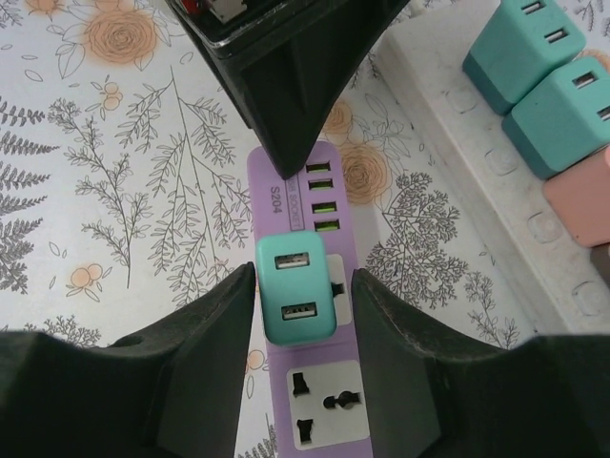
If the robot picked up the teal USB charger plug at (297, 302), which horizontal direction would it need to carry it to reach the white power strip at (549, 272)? right
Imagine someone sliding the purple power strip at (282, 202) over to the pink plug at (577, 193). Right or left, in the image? right
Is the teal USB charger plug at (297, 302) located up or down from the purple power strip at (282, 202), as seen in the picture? down
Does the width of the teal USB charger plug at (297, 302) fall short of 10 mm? no
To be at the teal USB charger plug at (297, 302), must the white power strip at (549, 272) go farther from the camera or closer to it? closer
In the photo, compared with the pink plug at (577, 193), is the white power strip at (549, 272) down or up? down
